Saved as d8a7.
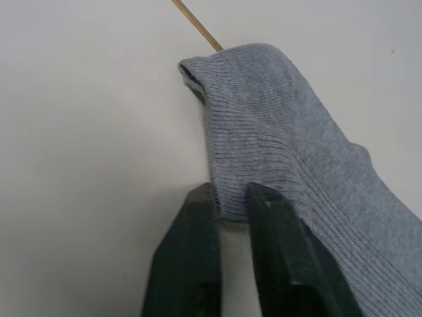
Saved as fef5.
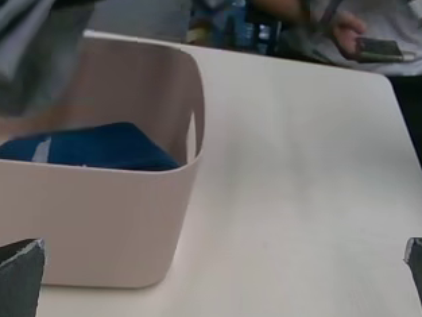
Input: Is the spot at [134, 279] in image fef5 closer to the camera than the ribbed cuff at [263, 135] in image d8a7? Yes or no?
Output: No.
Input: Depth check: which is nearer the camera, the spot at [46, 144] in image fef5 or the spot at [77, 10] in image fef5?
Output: The spot at [77, 10] in image fef5.
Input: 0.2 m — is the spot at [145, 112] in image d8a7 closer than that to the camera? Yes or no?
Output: Yes.
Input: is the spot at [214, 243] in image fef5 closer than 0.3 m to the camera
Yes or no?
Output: No.
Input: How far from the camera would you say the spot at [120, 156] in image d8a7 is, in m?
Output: Approx. 0.097 m.
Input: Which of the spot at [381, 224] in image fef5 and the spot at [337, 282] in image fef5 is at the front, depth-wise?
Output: The spot at [337, 282] in image fef5.
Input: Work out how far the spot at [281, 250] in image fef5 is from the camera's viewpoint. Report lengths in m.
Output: Approx. 0.365 m.
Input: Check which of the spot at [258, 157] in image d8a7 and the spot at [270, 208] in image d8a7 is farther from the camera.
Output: The spot at [258, 157] in image d8a7.
